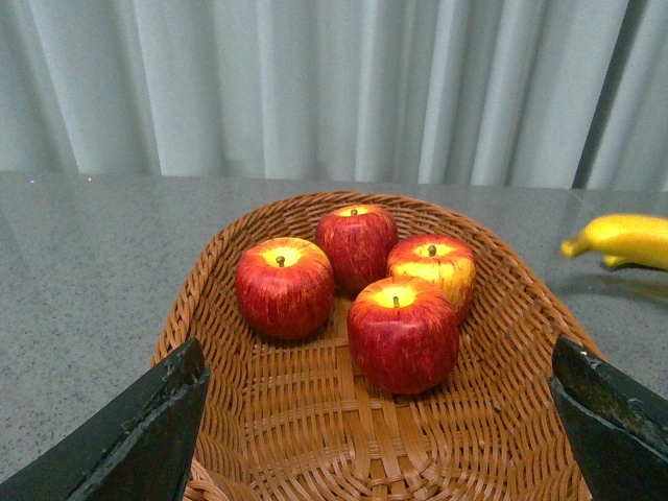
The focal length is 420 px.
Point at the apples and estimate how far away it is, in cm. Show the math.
Position in the image: (402, 334)
Endpoints: (403, 277), (403, 395)
Size in the image = 395 - 277 = 118 px
Physical size: about 7.3 cm
Depth = focal length * physical size / size in the image = 420 * 7.3 / 118 = 26.0 cm
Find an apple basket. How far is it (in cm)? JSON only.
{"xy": [210, 271], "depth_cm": 29.6}
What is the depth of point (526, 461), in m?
0.223
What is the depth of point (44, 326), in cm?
33.7
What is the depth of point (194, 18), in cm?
56.2
